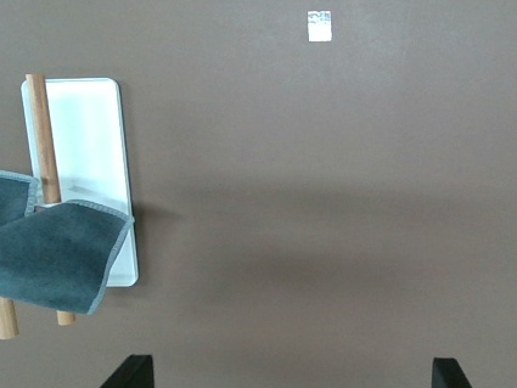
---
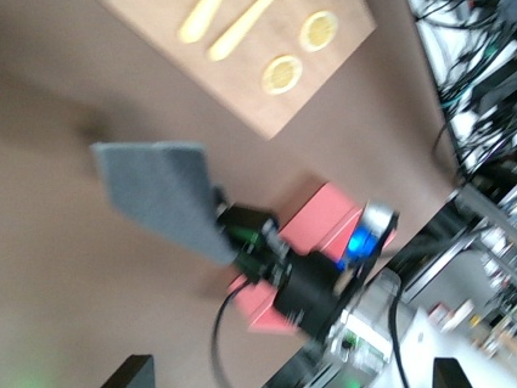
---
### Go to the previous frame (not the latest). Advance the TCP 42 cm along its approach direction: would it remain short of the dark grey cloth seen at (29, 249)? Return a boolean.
False

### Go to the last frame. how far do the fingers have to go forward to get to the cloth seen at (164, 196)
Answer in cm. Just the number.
30.5

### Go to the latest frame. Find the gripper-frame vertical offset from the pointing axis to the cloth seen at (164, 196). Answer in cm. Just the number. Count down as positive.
-2.7

